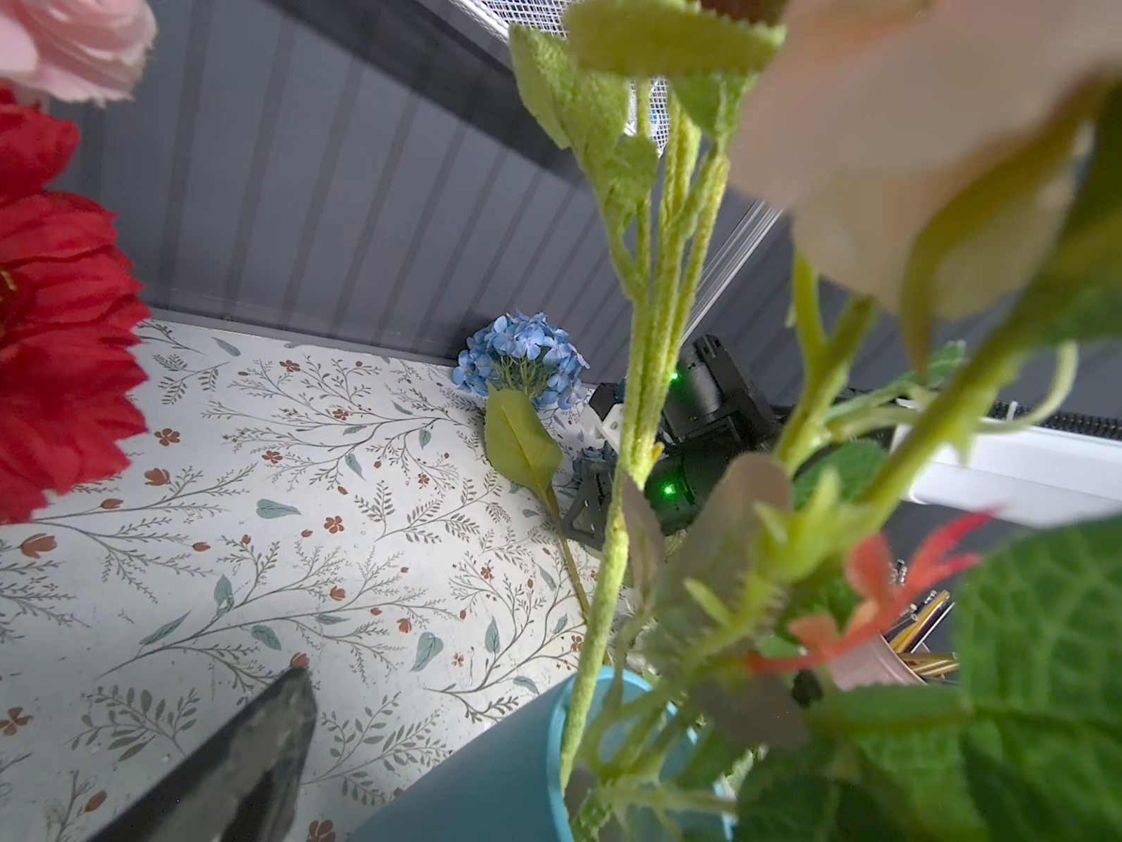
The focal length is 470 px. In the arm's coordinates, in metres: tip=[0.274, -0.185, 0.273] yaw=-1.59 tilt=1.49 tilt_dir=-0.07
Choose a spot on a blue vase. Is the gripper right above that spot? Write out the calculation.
Blue vase: at (491, 796)
Going straight down, the gripper lands at: (542, 694)
Offset right in the picture ≈ 0.023 m (as if seen from straight overhead; perspective puts the point's pixel left of the landing spot)
Offset up in the picture ≈ 0.012 m (as if seen from straight overhead; perspective puts the point's pixel below the landing spot)
Picture right, in the arm's axes = (cos(yaw), sin(yaw)) = (cos(-1.59), sin(-1.59)) = (-0.019, -1.000)
Picture up, in the arm's axes = (-sin(yaw), cos(yaw)) = (1.000, -0.019)
Move = offset right * picture right + offset up * picture up = 0.023 * (-0.019, -1.000) + 0.012 * (1.000, -0.019) = (0.012, -0.023) m
Target = tip + move = (0.274, -0.185) + (0.012, -0.023) = (0.286, -0.208) m
Distance to move = sqrt(0.012^2 + (-0.023)^2) = 0.026 m
Lined up (within 0.02 m)? 0.026 >= 0.02, so no
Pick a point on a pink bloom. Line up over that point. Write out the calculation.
Pink bloom: at (71, 48)
Going straight down, the gripper lands at: (542, 694)
Offset right in the picture ≈ -0.133 m
Offset up in the picture ≈ 0.068 m
Picture right, in the arm's axes = (cos(yaw), sin(yaw)) = (cos(-1.59), sin(-1.59)) = (-0.019, -1.000)
Picture up, in the arm's axes = (-sin(yaw), cos(yaw)) = (1.000, -0.019)
Move = offset right * picture right + offset up * picture up = -0.133 * (-0.019, -1.000) + 0.068 * (1.000, -0.019) = (0.071, 0.132) m
Target = tip + move = (0.274, -0.185) + (0.071, 0.132) = (0.345, -0.053) m
Distance to move = sqrt(0.071^2 + 0.132^2) = 0.150 m
Lined up before the move (within 0.02 m)? 0.150 >= 0.02, so no
